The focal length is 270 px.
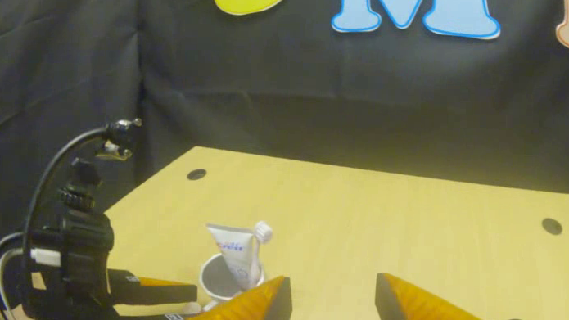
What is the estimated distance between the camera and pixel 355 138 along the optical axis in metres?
0.653

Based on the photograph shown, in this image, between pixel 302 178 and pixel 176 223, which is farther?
pixel 302 178

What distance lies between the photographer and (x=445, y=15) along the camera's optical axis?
37.7cm

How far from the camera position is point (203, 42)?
77.0cm

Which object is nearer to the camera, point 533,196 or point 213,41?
point 533,196

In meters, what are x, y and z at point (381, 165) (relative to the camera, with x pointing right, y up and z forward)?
(0.247, -0.016, 0.640)

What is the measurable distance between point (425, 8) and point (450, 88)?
0.207 metres

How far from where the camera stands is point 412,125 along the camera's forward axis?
21.42 inches

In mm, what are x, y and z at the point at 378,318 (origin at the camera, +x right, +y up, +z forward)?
(109, -230, 260)

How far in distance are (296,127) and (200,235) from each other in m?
0.436

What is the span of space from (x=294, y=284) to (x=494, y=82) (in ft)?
1.837

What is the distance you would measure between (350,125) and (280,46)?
317mm

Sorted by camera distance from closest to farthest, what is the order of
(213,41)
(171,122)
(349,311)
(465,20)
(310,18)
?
1. (349,311)
2. (465,20)
3. (310,18)
4. (213,41)
5. (171,122)

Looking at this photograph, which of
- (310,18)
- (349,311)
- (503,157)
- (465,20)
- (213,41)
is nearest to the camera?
(349,311)

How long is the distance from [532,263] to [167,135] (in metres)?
1.204

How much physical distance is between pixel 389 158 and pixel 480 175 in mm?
236

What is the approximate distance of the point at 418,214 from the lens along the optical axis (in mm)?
438

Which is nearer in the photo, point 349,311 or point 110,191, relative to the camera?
point 349,311

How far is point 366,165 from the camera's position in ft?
2.190

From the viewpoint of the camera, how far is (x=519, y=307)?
196 mm

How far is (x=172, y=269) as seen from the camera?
0.379 m

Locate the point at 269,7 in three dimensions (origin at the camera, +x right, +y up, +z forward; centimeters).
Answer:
(-6.3, 48.5, 62.8)

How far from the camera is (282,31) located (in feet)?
2.102
